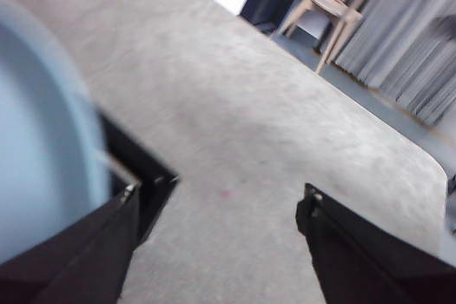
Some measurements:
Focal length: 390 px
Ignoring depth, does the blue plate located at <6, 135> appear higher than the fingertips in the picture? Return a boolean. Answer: true
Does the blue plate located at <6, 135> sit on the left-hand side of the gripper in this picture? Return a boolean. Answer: true
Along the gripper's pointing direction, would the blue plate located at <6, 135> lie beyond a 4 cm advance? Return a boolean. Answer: true
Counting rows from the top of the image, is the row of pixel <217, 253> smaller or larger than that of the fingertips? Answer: larger
